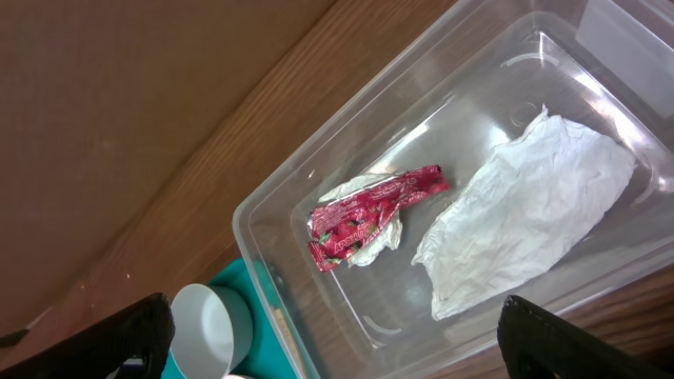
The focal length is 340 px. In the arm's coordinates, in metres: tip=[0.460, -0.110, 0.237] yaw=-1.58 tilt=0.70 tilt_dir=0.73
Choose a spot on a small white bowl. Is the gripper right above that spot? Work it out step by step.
Small white bowl: pixel (212, 341)
Going straight down, the gripper lands at: (466, 246)
Error right in the image: about -0.328 m
Error up in the image: about -0.148 m
Image right, in the arm's axes = (cos(yaw), sin(yaw)) = (cos(-1.58), sin(-1.58)) = (-0.009, -1.000)
Image up, in the arm's axes = (-sin(yaw), cos(yaw)) = (1.000, -0.009)
Move = error right * image right + error up * image up = -0.328 * (-0.009, -1.000) + (-0.148) * (1.000, -0.009) = (-0.145, 0.329) m
Target = tip + move = (0.460, -0.110) + (-0.145, 0.329) = (0.315, 0.219) m
Distance to move = sqrt((-0.145)^2 + 0.329^2) = 0.360 m
Lined up (within 0.02 m)? 0.360 >= 0.02, so no
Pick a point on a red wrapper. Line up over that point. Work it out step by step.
Red wrapper: pixel (348, 221)
Going straight down, the gripper lands at: (466, 246)
Error right in the image: about -0.098 m
Error up in the image: about 0.019 m
Image right, in the arm's axes = (cos(yaw), sin(yaw)) = (cos(-1.58), sin(-1.58)) = (-0.009, -1.000)
Image up, in the arm's axes = (-sin(yaw), cos(yaw)) = (1.000, -0.009)
Move = error right * image right + error up * image up = -0.098 * (-0.009, -1.000) + 0.019 * (1.000, -0.009) = (0.020, 0.098) m
Target = tip + move = (0.460, -0.110) + (0.020, 0.098) = (0.480, -0.012) m
Distance to move = sqrt(0.020^2 + 0.098^2) = 0.100 m
Lined up already (within 0.02 m)? 0.100 >= 0.02, so no
